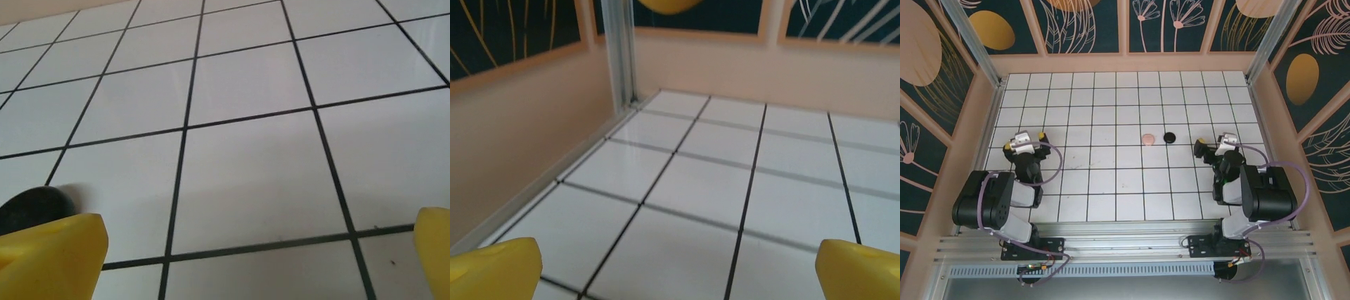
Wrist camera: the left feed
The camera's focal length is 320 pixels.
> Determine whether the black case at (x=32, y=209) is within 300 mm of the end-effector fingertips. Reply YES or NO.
YES
